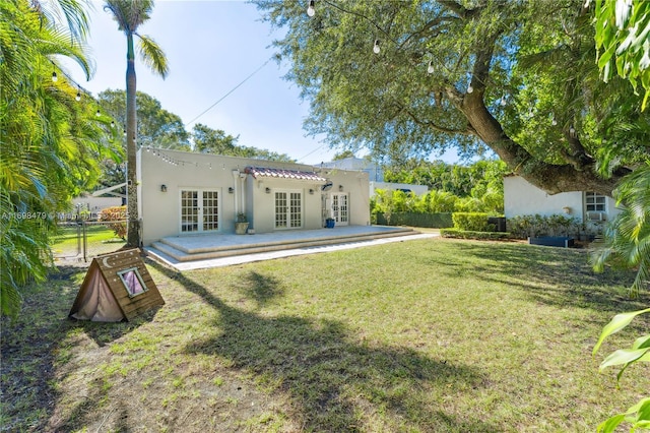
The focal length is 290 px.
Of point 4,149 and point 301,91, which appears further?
point 301,91

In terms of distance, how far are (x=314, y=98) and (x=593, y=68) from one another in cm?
770

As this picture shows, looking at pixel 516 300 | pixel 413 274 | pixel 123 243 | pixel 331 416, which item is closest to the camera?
pixel 331 416

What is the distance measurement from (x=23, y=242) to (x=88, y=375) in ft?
5.81

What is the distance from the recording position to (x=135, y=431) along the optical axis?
8.05ft

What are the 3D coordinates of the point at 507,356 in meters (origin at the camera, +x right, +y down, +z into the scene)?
(2.24, 1.71, 3.56)

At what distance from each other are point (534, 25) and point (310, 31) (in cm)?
548

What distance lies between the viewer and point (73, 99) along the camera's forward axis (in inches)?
275

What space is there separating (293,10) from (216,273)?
759 centimetres

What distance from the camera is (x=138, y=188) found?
12.0 metres

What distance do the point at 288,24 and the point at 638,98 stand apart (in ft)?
26.9

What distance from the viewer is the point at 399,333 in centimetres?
421

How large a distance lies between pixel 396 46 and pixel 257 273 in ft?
22.6

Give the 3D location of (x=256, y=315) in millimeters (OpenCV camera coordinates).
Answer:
(-1177, 1700, 4988)

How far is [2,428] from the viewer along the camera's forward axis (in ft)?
8.25

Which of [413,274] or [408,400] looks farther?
[413,274]

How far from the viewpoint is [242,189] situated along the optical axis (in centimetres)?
1478

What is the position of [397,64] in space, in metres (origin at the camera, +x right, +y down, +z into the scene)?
(1.87, -3.92, 7.50)

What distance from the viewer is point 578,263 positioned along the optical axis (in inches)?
347

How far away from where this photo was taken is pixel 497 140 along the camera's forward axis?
8.52 meters

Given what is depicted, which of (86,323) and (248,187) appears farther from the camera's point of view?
(248,187)

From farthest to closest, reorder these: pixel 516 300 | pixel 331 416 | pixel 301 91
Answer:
pixel 301 91 > pixel 516 300 > pixel 331 416

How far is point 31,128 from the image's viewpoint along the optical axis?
3.71m
